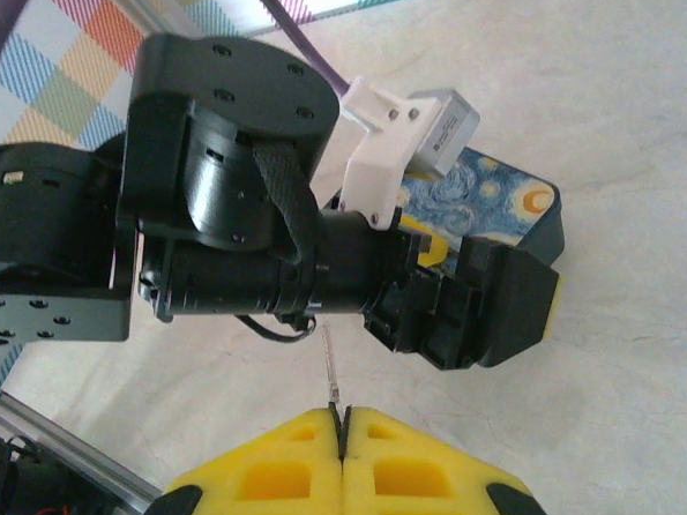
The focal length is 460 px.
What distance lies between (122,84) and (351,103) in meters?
0.79

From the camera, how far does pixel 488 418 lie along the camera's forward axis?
34.7 cm

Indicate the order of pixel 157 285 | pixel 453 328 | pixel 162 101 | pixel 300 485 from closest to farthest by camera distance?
1. pixel 300 485
2. pixel 162 101
3. pixel 157 285
4. pixel 453 328

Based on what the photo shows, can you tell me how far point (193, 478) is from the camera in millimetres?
65

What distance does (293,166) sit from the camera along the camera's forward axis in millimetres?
149

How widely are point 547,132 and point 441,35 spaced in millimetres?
227

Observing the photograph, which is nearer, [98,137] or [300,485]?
[300,485]

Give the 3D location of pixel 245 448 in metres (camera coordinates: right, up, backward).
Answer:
(-0.016, -0.031, -0.074)

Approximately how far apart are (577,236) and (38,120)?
2.684 feet

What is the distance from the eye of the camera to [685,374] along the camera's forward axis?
0.30m

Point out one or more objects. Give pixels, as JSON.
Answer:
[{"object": "key", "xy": [331, 373]}]

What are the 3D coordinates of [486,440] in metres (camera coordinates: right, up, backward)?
(0.108, -0.138, -0.341)

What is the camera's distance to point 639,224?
1.198ft

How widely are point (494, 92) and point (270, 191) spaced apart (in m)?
0.42

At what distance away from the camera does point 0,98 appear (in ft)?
2.28

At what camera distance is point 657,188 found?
371mm

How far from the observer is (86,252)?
0.563ft

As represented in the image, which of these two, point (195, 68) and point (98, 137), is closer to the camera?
point (195, 68)
